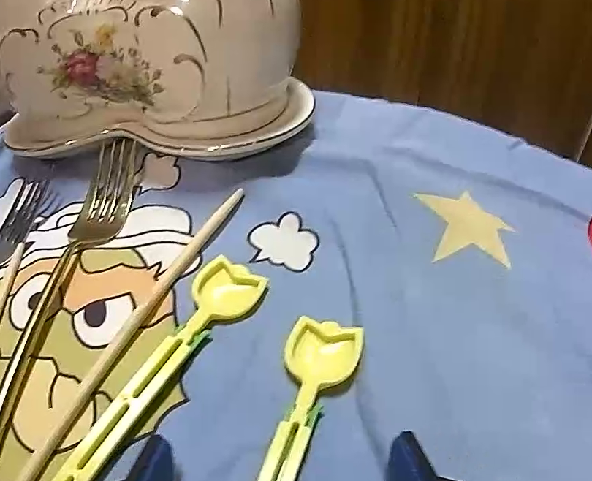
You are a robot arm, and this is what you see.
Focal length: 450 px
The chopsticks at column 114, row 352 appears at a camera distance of 0.146 m.
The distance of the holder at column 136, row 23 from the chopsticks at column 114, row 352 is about 0.132 m.
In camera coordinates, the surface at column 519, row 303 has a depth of 0.164 m.
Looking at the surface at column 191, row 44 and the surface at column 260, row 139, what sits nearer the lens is the surface at column 191, row 44.
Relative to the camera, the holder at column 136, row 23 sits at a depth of 0.164 m.
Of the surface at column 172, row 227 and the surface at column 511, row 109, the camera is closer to the surface at column 172, row 227.
